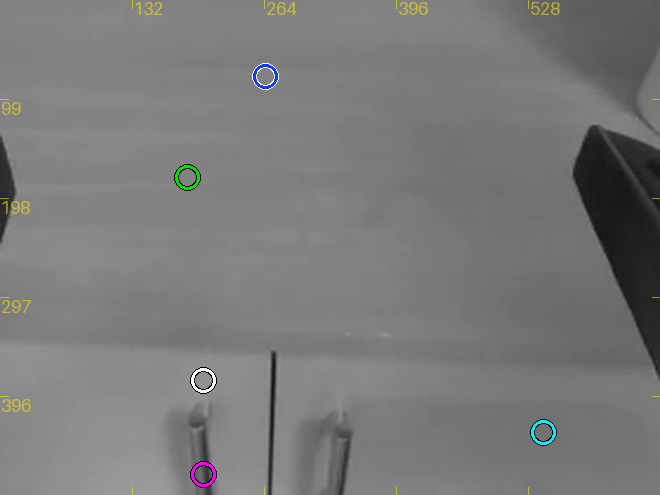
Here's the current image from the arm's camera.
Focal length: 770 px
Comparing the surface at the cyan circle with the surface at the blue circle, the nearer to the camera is the surface at the cyan circle.
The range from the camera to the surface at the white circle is 421 mm.
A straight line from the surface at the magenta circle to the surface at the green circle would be 180 mm long.
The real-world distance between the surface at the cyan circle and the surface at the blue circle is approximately 301 mm.
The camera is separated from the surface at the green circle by 469 mm.
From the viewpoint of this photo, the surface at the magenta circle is 468 mm away.
